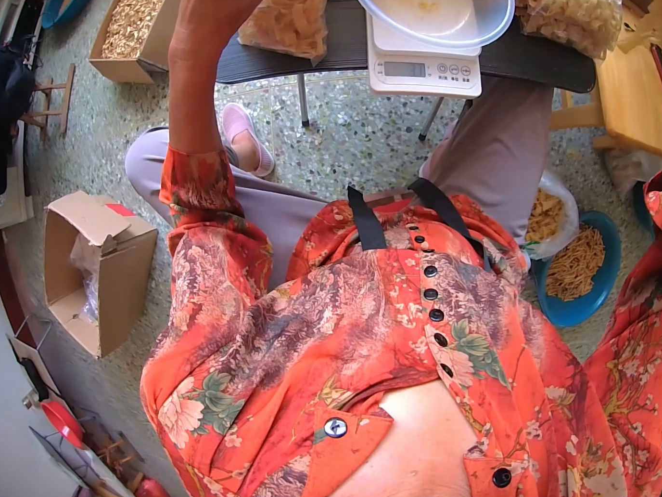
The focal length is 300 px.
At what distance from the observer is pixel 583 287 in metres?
0.837

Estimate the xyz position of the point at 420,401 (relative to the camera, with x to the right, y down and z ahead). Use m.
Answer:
(0.050, 0.092, 0.152)

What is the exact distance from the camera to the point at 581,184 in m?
0.803

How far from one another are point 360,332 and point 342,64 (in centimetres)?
29.4

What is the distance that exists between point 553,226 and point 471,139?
1.818ft

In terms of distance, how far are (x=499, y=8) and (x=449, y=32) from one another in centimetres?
6.8

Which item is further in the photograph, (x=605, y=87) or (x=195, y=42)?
(x=605, y=87)

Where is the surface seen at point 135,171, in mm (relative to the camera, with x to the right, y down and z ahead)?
(-288, -105, 352)

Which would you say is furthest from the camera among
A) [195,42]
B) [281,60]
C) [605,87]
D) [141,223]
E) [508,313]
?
[141,223]

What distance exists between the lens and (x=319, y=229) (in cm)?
41.2

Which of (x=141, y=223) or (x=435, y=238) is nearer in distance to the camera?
(x=435, y=238)

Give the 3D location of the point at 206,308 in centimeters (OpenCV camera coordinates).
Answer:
(-10.3, 5.0, 22.6)

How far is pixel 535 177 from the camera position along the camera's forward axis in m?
0.360

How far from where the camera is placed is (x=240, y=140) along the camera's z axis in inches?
28.67

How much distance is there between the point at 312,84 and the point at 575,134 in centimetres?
96.4

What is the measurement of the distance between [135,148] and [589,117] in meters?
0.864

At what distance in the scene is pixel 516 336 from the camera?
19.7cm

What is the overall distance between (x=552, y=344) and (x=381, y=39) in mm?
350

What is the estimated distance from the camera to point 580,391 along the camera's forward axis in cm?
14.2

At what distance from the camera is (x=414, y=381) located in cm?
16.1

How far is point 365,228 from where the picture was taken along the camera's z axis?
1.286ft

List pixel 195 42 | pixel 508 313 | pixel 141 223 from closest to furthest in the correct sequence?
pixel 195 42, pixel 508 313, pixel 141 223

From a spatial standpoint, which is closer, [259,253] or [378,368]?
[378,368]
